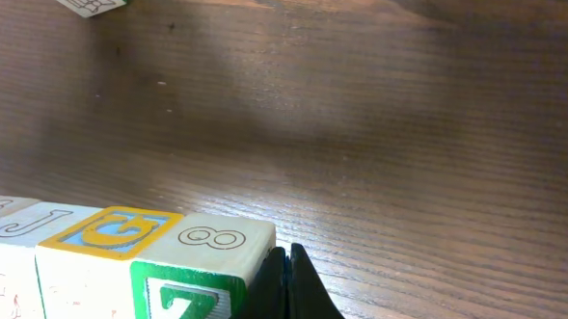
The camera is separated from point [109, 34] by 194 millimetres.
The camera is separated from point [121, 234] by 91 millimetres.
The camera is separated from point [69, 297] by 82 millimetres.
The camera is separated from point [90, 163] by 191 millimetres.
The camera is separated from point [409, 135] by 166 millimetres.
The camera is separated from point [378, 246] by 166 millimetres.
